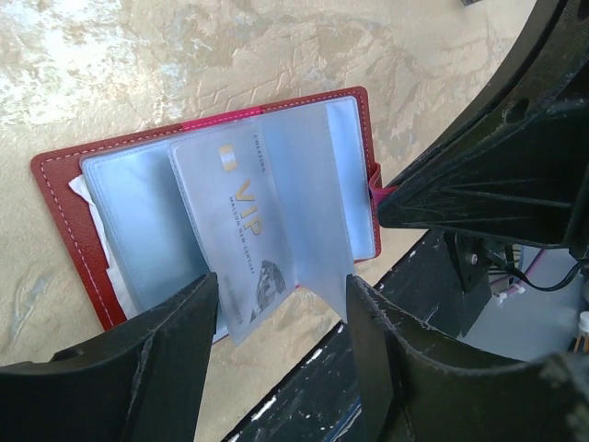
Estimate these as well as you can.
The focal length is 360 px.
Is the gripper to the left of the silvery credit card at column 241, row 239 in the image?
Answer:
nope
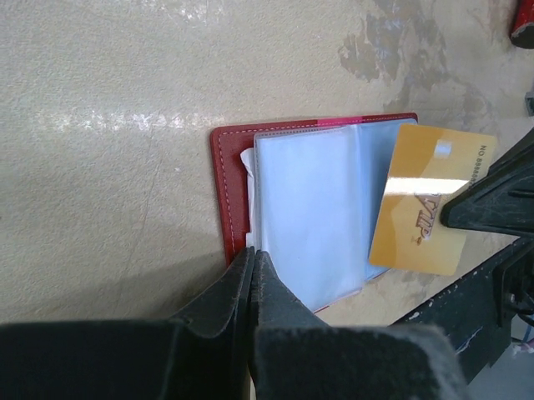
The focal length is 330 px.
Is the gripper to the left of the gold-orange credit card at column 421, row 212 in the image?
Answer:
yep
